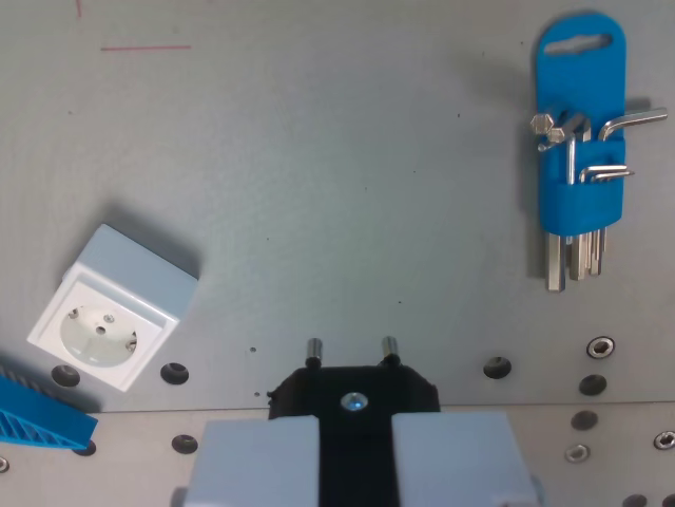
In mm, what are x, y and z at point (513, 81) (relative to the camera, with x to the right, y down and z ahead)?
(92, -90, 334)

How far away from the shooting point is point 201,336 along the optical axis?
0.406 metres

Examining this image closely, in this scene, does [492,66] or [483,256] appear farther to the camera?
[483,256]

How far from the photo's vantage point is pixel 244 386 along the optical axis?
42.4 centimetres

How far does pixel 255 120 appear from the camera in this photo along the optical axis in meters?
0.343

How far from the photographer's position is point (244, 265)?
38.3 centimetres

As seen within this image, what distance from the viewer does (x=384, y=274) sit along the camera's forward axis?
1.261ft

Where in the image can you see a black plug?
(353, 393)

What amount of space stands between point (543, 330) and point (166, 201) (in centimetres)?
23.8

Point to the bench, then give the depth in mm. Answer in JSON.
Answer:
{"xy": [338, 190], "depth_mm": 360}

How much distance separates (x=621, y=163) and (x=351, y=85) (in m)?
0.145

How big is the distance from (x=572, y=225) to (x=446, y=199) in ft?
0.220

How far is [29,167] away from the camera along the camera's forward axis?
359 millimetres

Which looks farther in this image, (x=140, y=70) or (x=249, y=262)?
(x=249, y=262)

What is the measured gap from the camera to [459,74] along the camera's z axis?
33.2 centimetres

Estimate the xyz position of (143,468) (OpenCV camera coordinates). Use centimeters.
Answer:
(-13.1, 14.6, 45.8)

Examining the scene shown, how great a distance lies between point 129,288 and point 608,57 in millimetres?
267

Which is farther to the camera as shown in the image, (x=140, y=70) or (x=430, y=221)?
(x=430, y=221)

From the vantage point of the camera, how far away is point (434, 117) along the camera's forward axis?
342 millimetres
